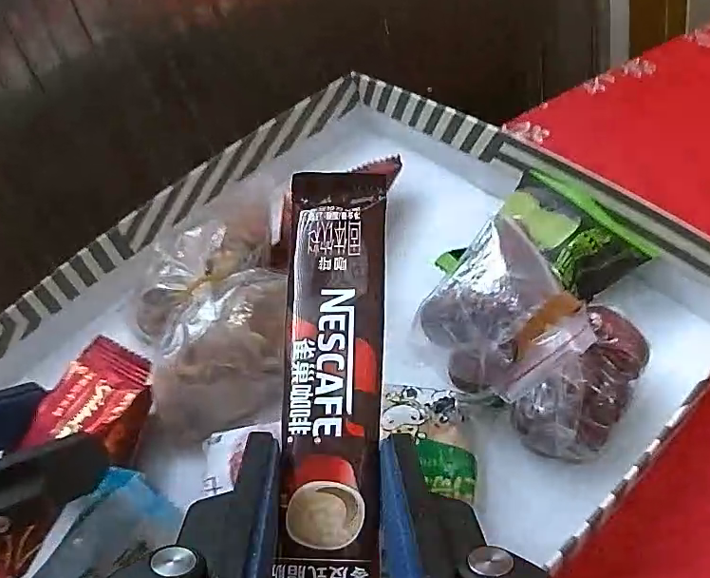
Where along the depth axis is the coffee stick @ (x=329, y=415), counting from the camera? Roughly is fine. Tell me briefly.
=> The distance between the lens and the coffee stick @ (x=329, y=415) is 12 cm.
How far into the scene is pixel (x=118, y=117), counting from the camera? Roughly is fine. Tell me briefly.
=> Along the camera's viewing axis, pixel (x=118, y=117) is 38 cm out.
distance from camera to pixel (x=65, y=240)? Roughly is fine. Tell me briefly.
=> From where the picture was taken, pixel (x=65, y=240) is about 40 cm away.
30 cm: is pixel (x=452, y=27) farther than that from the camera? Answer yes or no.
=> yes
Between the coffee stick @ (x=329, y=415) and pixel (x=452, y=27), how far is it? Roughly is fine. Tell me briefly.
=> Measured point to point, pixel (x=452, y=27) and the coffee stick @ (x=329, y=415) are 46 cm apart.
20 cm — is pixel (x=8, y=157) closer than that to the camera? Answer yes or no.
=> no
